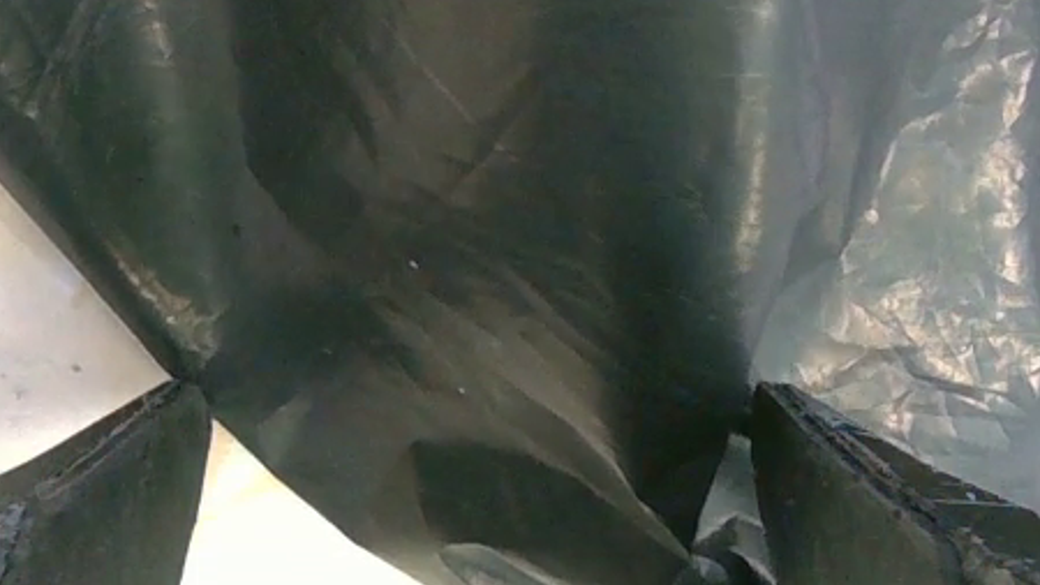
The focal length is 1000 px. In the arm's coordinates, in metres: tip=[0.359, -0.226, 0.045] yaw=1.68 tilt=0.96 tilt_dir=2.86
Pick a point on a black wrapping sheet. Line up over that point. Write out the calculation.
Black wrapping sheet: pixel (562, 77)
Going straight down, the gripper lands at: (474, 409)
Offset right in the picture ≈ -0.012 m (measured parallel to the ground, though from here the point appears right of the landing spot)
Offset up in the picture ≈ 0.042 m
Picture right, in the arm's axes = (cos(yaw), sin(yaw)) = (cos(1.68), sin(1.68)) = (-0.109, 0.994)
Picture up, in the arm's axes = (-sin(yaw), cos(yaw)) = (-0.994, -0.109)
Move = offset right × picture right + offset up × picture up = -0.012 × (-0.109, 0.994) + 0.042 × (-0.994, -0.109) = (-0.040, -0.017) m
Goal = tip + move = (0.359, -0.226) + (-0.040, -0.017) = (0.319, -0.243) m
Length of the move = √((-0.040)² + (-0.017)²) = 0.043 m
Already lined up (within 0.02 m)? 0.043 ≥ 0.02, so no
